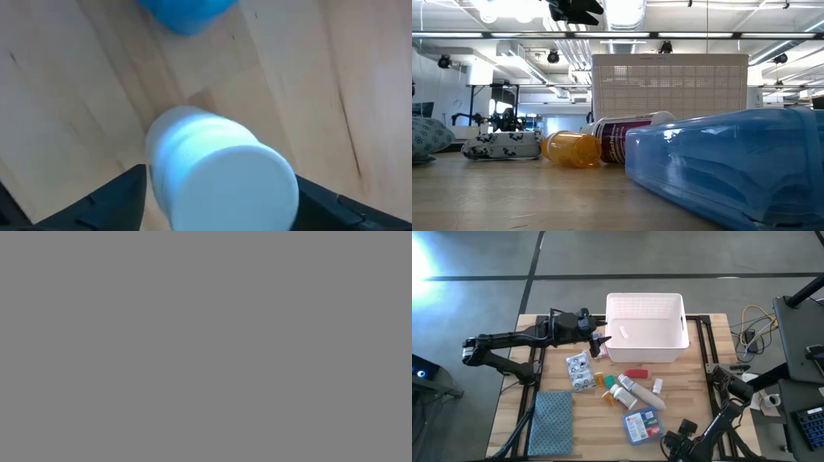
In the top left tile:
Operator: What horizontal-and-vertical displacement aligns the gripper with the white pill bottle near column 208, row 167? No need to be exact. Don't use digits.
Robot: Left by five millimetres, up by twenty-five millimetres
